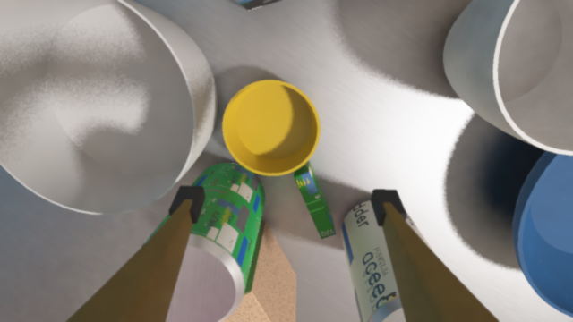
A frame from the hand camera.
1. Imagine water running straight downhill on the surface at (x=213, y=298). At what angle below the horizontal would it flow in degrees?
0 degrees
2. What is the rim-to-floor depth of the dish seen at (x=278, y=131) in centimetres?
2.5 cm
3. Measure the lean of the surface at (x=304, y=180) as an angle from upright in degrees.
89 degrees
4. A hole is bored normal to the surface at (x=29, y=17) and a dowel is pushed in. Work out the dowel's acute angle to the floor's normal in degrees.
88 degrees
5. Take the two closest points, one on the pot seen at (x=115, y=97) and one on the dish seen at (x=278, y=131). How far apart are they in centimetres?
0.9 cm
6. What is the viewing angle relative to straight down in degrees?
20 degrees
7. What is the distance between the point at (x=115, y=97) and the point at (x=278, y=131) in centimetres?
13.8 cm
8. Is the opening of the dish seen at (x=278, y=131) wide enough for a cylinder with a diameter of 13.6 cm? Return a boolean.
False
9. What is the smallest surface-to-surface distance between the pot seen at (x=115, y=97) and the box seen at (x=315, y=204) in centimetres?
7.4 cm
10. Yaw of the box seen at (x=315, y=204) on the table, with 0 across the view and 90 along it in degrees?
67 degrees
